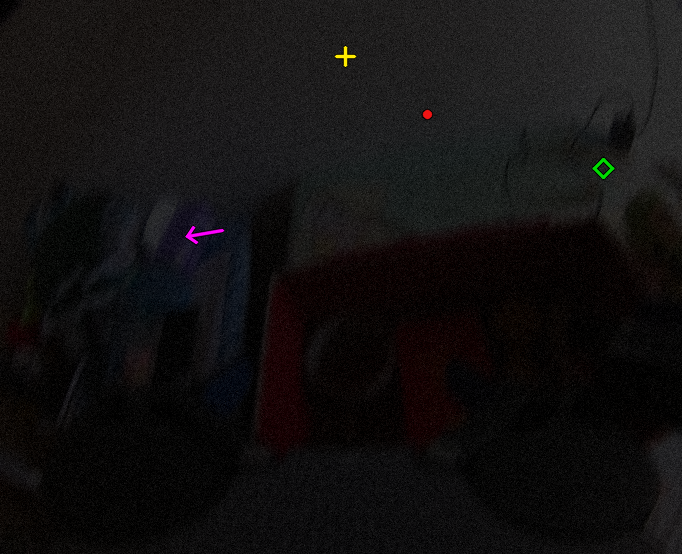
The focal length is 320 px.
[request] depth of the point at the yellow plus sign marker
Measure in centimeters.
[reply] 45.4 cm
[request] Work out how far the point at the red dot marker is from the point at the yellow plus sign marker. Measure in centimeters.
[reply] 19.7 cm
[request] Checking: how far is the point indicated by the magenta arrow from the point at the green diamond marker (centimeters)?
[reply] 79.5 cm
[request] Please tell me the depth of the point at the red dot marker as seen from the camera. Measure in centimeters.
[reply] 54.8 cm
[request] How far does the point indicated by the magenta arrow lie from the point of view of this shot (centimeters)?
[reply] 50.4 cm
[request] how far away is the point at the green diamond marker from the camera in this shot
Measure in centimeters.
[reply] 44.4 cm
